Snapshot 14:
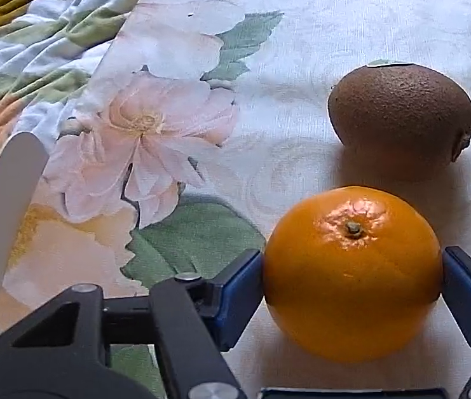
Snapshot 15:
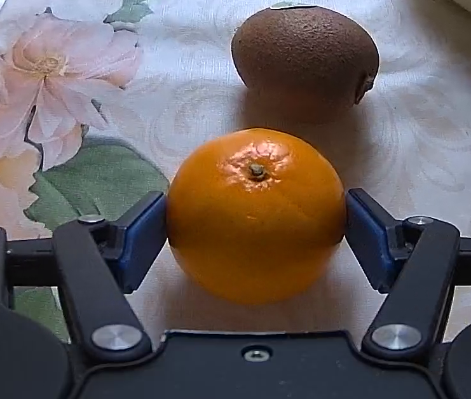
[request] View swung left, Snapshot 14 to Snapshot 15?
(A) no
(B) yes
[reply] A
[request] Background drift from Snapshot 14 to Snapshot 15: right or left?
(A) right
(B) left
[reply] B
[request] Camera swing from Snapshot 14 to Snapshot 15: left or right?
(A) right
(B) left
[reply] A
